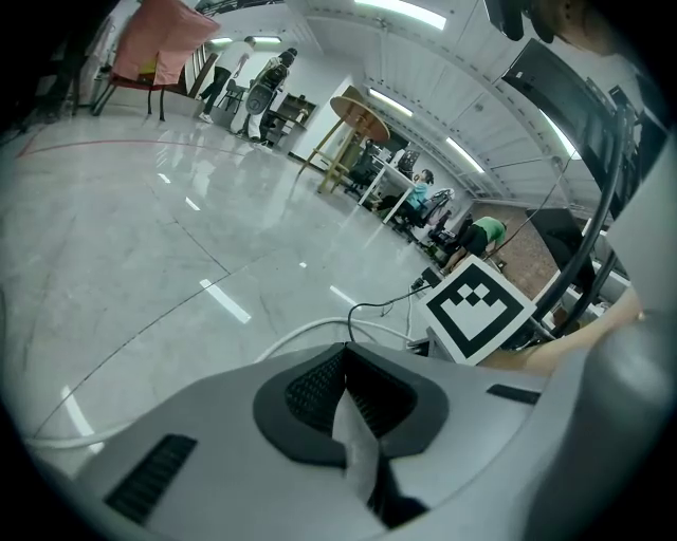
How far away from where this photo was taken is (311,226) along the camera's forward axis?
1.778ft

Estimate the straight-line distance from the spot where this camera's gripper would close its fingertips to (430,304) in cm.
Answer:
6.9

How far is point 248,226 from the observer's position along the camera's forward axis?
1.062 ft

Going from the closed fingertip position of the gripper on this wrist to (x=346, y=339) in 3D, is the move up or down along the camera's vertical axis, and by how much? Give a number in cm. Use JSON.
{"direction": "down", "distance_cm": 6.9}

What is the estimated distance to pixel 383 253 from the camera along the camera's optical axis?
871 mm

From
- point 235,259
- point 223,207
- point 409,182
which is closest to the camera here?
point 235,259

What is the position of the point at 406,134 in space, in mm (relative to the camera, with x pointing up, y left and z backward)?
(4243, -2160, -4034)

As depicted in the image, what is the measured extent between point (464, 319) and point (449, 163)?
6.240 metres

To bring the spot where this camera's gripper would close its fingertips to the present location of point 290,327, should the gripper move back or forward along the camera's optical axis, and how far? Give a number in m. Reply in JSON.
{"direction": "forward", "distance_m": 0.101}

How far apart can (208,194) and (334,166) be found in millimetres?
1066

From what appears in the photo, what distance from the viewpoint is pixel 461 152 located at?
284.3 cm

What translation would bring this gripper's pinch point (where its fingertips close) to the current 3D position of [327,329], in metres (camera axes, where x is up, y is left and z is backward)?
(-0.047, 0.027, -0.136)

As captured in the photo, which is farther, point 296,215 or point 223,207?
point 296,215

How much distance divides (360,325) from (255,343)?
19.5cm

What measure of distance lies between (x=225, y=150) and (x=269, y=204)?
2.397ft

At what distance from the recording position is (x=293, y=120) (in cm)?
253.0

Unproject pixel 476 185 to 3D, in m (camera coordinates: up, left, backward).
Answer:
(2.604, -4.387, -3.846)

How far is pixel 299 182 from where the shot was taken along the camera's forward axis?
1.095 m

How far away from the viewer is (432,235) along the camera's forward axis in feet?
12.393

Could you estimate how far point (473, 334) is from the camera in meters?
0.083

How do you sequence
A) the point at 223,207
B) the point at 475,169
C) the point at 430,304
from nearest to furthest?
1. the point at 430,304
2. the point at 223,207
3. the point at 475,169

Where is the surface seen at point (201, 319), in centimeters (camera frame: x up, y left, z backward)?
(-6.0, 15.5, -14.2)

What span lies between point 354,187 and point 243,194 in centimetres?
306.9

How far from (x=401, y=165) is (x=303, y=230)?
2484 millimetres

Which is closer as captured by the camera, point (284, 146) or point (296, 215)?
point (296, 215)

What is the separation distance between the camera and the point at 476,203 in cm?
421.8

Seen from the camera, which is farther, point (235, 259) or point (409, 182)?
point (409, 182)
